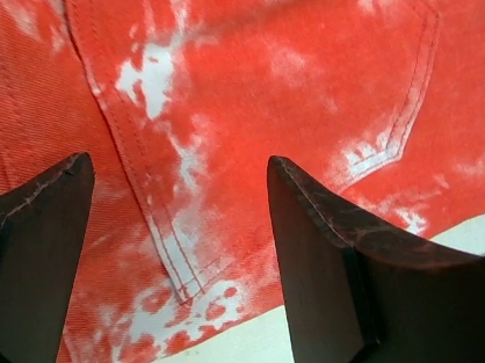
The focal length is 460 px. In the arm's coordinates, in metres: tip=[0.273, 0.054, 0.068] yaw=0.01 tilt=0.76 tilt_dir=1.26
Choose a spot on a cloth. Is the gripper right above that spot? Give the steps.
Cloth: pixel (181, 7)
Where the gripper would land: (158, 141)
Error right in the picture ≈ 0.010 m
Error up in the picture ≈ 0.053 m
Picture right, in the arm's axes = (cos(yaw), sin(yaw)) = (cos(0.01), sin(0.01)) = (1.000, 0.010)
Picture up, in the arm's axes = (-sin(yaw), cos(yaw)) = (-0.010, 1.000)
Move = error right × picture right + error up × picture up = 0.010 × (1.000, 0.010) + 0.053 × (-0.010, 1.000) = (0.009, 0.053) m
New position = tip + move = (0.273, 0.054) + (0.009, 0.053) = (0.282, 0.107) m
Distance to move = √(0.009² + 0.053²) = 0.054 m
Lined up (within 0.02 m)? 0.054 ≥ 0.02, so no
